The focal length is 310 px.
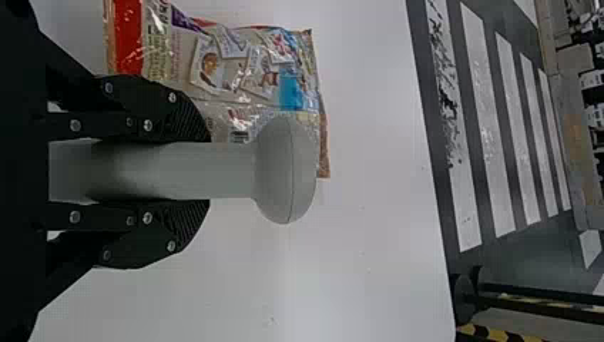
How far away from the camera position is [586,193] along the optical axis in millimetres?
5223

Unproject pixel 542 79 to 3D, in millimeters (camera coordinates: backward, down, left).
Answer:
(-4815, -1424, -3694)

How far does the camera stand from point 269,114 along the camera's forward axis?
0.29 m

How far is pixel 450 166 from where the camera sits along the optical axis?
231.6 cm

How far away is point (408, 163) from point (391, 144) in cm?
5.3

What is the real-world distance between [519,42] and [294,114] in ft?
16.91

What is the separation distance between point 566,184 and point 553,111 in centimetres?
120.8

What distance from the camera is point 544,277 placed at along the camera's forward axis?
343.7 cm

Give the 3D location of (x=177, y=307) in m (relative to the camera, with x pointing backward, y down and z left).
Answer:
(-0.258, 0.115, 0.109)

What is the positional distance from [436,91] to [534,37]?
4045 mm

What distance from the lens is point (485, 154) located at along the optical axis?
2789 mm

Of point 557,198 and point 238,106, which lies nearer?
point 238,106

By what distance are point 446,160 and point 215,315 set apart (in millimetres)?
2303

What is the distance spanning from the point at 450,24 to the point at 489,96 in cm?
88.4

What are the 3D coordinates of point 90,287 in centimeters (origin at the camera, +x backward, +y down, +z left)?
(-22.1, 8.5, 15.6)

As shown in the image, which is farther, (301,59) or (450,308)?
(450,308)

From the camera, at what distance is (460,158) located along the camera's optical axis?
96.27 inches

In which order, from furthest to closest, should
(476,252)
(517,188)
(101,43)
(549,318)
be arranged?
(517,188) → (476,252) → (549,318) → (101,43)

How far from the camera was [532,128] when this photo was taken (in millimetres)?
3996

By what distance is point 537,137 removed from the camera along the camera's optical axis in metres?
4.12

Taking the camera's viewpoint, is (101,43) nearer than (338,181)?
Yes

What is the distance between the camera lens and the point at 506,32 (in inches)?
152.41

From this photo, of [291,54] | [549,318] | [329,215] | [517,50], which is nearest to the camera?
[291,54]
